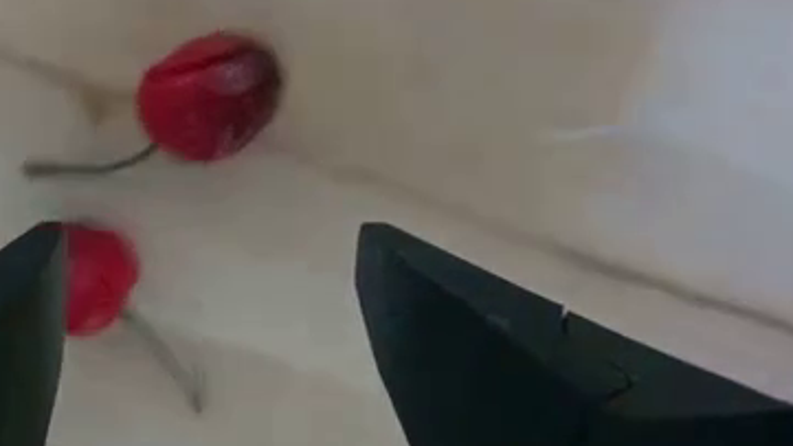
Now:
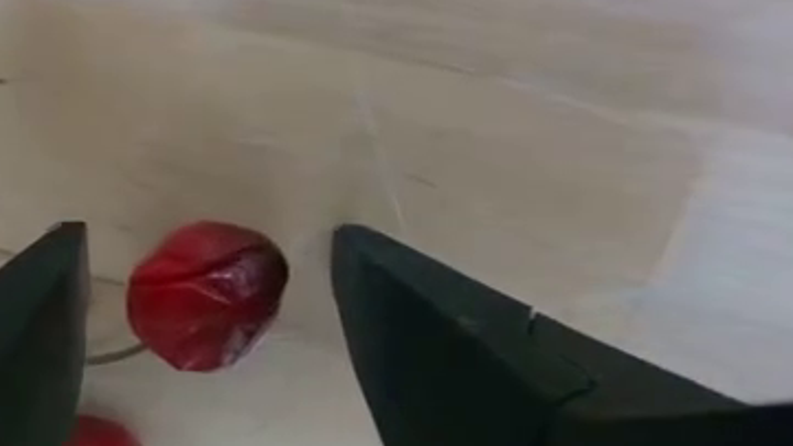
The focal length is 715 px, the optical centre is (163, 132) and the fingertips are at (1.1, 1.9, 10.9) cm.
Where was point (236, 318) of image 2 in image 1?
[234, 109]
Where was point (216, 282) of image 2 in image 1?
[219, 76]
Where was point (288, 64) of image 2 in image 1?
out of view
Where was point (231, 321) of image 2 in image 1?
[229, 117]
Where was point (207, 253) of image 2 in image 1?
[212, 51]
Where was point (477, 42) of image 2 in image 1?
out of view
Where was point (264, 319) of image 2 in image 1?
[260, 124]
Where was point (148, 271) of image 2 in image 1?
[157, 70]
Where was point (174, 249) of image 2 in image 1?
[182, 54]
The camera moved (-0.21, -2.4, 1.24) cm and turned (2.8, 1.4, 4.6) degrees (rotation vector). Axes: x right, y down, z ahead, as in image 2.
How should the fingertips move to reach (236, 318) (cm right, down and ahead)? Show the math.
Same point in image 1: (234, 109)
Lens distortion: small
Corrected for the turn = (234, 109) rotated by (-2.8, -1.4, -4.6) degrees = (216, 139)
Parallax in y = 139 - 318 = -179 px
Pixels from centre = 139 - 132 = 7 px
Depth = (focal length · move down - pixels from centre · move ahead) / parallax = (715 · (-2.4) - 7 · 1.24) / (-179) = (-1716 - 8.68) / (-179) = -1724.68 / (-179) = 9.6 cm
Right of the camera = (x - centre x) · depth / focal length = (236 - 163) · 9.6 / 715 = 1.0 cm
Down from the camera = (y - centre y) · depth / focal length = (318 - 132) · 9.6 / 715 = 2.5 cm
Offset = (right, down, depth) - fingertips = (1.0, 2.5, 9.6) - (1.1, 1.9, 10.9) = (-0.1, 0.6, -1.3) cm
Would the fingertips close on that exact spot? yes
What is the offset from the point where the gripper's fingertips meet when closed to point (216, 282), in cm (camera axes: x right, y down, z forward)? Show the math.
Same point in image 1: (219, 76)
Lens distortion: small
Corrected for the turn = (219, 76) rotated by (-2.8, -1.4, -4.6) degrees = (198, 107)
Parallax in y = 107 - 282 = -175 px
Pixels from centre = 107 - 132 = -25 px
Depth = (focal length · move down - pixels from centre · move ahead) / parallax = (715 · (-2.4) - (-25) · 1.24) / (-175) = (-1716 - (-31)) / (-175) = -1685 / (-175) = 9.6 cm
Right of the camera = (x - centre x) · depth / focal length = (216 - 163) · 9.6 / 715 = 0.7 cm
Down from the camera = (y - centre y) · depth / focal length = (282 - 132) · 9.6 / 715 = 2.0 cm
Offset = (right, down, depth) - fingertips = (0.7, 2.0, 9.6) - (1.1, 1.9, 10.9) = (-0.4, 0.1, -1.3) cm
Would the fingertips close on that exact spot? yes
